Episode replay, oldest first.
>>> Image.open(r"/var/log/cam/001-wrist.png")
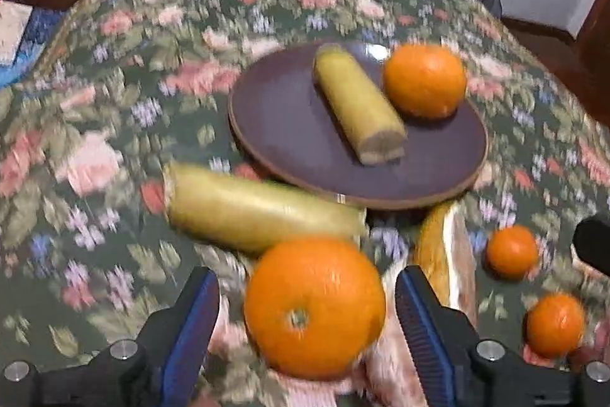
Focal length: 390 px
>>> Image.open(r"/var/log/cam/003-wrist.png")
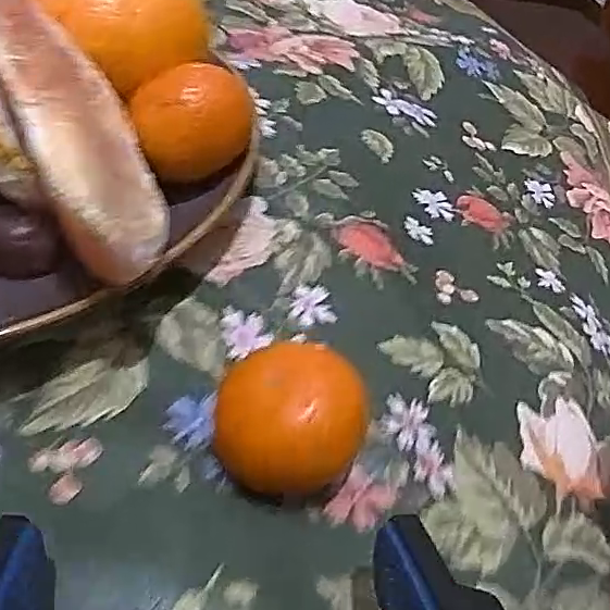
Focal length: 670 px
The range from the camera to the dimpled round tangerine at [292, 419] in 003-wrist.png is 13.4 cm.
